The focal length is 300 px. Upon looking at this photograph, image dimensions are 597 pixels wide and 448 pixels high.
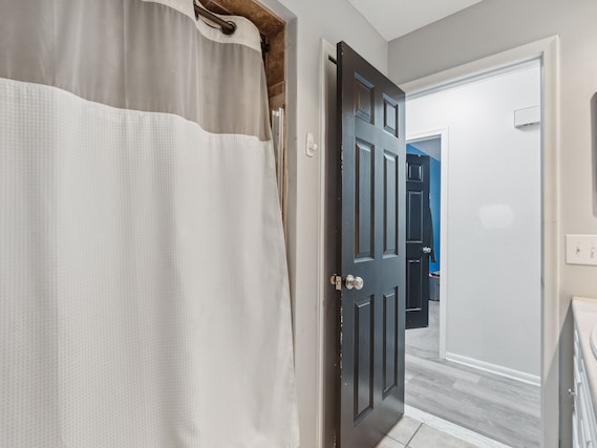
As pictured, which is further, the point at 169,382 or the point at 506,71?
the point at 506,71

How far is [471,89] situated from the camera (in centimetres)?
269

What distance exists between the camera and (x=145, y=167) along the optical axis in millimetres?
952

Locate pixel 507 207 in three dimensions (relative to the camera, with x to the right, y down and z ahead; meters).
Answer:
(1.73, -0.14, 2.52)

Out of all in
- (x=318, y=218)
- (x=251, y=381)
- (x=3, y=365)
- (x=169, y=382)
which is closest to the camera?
(x=3, y=365)

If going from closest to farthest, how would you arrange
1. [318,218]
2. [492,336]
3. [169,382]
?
[169,382] < [318,218] < [492,336]

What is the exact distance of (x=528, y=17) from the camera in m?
1.52

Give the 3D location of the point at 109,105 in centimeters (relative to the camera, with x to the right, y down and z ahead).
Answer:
(-57, -36, 90)

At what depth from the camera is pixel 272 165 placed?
1.31m

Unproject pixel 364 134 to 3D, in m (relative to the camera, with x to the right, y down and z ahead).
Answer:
(0.33, -0.45, 1.52)

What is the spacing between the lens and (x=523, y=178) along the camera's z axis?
246 centimetres

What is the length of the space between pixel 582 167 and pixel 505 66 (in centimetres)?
64

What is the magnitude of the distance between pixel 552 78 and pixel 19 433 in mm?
2332

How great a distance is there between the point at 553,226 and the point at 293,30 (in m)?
1.49

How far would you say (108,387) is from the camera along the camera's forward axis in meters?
0.86

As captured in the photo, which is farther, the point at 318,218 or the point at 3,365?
the point at 318,218

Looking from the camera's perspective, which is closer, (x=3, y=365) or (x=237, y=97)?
(x=3, y=365)

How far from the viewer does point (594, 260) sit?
1.34 m

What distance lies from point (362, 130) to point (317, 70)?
0.36m

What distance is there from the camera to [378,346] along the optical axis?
165 centimetres

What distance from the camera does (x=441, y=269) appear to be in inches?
114

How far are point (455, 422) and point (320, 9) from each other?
2.46 meters

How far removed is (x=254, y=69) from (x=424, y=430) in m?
2.17
